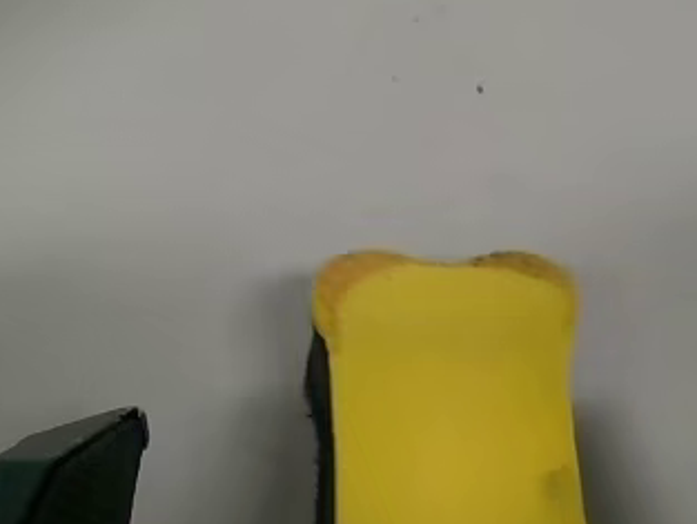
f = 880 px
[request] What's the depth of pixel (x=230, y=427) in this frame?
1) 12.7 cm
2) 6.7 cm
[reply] 1)
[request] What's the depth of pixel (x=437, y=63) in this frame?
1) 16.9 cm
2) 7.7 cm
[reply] 1)
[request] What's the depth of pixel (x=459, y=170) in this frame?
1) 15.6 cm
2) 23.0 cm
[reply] 1)
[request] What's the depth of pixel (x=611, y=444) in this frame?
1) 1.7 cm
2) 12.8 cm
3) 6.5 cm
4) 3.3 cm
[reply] 2)
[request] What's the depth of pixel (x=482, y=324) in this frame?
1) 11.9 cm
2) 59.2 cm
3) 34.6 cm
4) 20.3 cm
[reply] 1)
